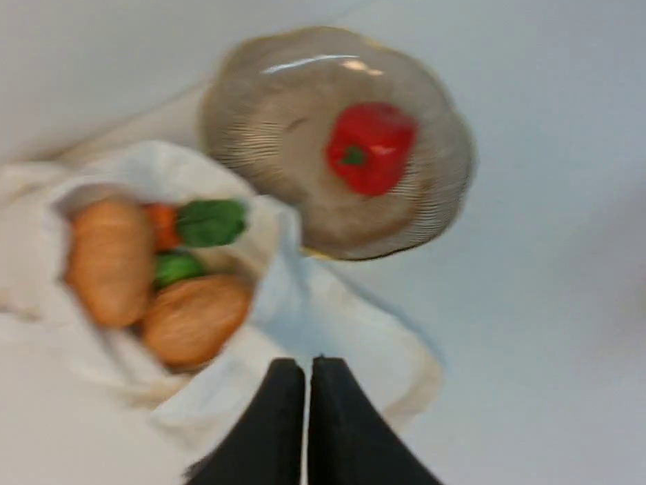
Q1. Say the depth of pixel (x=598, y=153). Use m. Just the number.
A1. 0.664

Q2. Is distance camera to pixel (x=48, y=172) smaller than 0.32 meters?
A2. no

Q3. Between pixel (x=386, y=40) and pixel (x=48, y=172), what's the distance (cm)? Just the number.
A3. 39.6

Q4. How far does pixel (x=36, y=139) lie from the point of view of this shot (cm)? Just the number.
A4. 51.3

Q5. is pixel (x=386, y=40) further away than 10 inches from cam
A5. yes

